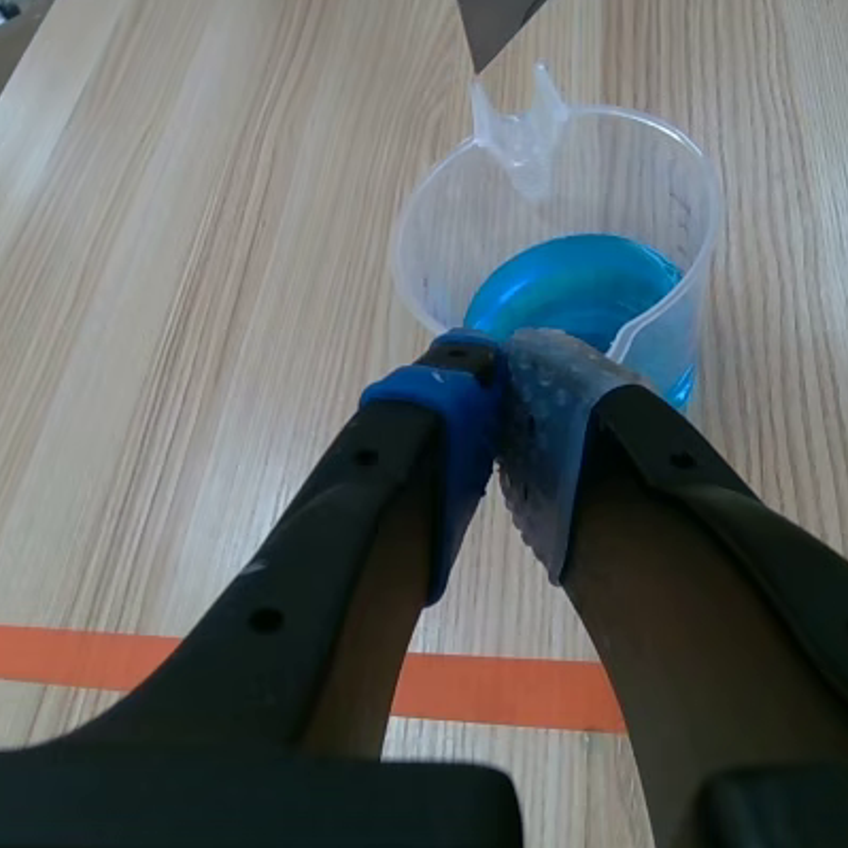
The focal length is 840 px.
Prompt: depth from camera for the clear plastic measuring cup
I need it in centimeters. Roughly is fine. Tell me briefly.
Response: Around 29 cm.

